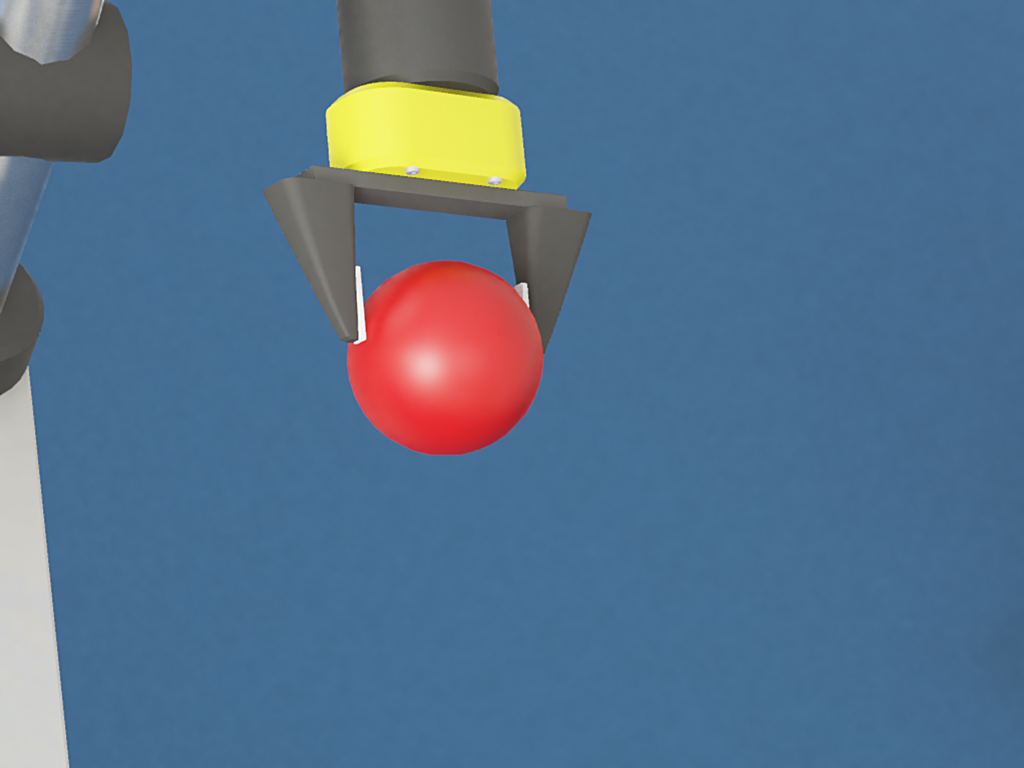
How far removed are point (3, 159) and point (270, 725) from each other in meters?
1.10

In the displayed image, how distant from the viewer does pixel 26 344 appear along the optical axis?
5.100ft

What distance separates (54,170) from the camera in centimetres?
289.6

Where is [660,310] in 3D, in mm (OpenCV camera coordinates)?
(140, -69, 3069)

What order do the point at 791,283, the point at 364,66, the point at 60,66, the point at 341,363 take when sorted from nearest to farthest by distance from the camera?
1. the point at 364,66
2. the point at 60,66
3. the point at 341,363
4. the point at 791,283

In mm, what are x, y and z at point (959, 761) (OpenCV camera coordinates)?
(379, 320, 2764)

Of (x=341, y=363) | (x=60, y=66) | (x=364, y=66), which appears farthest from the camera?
(x=341, y=363)

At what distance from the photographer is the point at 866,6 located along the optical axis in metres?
3.61

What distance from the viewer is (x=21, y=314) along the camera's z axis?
5.132ft

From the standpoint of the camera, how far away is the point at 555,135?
3213 millimetres

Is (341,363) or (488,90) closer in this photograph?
(488,90)

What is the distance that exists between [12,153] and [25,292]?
0.414 ft

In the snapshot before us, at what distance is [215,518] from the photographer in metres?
2.65

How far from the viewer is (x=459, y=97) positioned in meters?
1.12

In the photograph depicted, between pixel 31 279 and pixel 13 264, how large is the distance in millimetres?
52

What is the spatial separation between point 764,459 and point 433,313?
189.9 cm

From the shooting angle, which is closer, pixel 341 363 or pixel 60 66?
pixel 60 66

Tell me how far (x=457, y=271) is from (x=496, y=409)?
49 mm

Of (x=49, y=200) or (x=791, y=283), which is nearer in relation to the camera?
(x=49, y=200)

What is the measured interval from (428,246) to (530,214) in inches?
73.74

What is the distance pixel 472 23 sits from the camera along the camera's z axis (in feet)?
3.69

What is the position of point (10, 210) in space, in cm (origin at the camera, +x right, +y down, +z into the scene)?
(-23.0, -8.0, 149.8)

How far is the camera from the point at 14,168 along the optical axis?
1.48m
